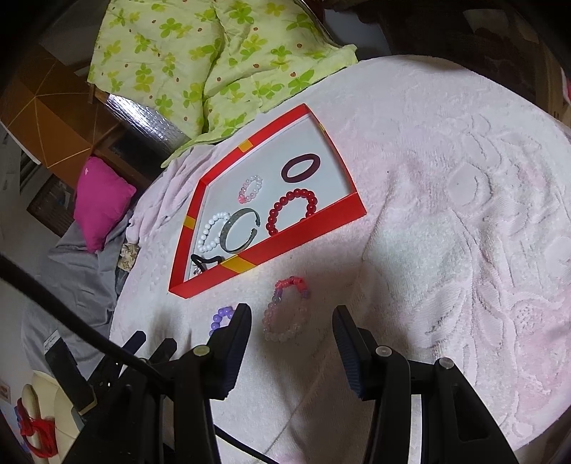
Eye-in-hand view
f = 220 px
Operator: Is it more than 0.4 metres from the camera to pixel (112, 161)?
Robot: Yes
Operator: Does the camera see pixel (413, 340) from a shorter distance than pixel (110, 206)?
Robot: Yes
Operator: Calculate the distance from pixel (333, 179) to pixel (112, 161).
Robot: Approximately 1.046 metres
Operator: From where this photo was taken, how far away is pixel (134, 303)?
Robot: Approximately 0.435 metres
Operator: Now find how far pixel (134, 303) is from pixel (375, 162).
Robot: Approximately 0.575 metres
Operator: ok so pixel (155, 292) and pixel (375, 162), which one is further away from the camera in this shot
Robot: Pixel (155, 292)
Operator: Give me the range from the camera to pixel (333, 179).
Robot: Approximately 0.224 metres
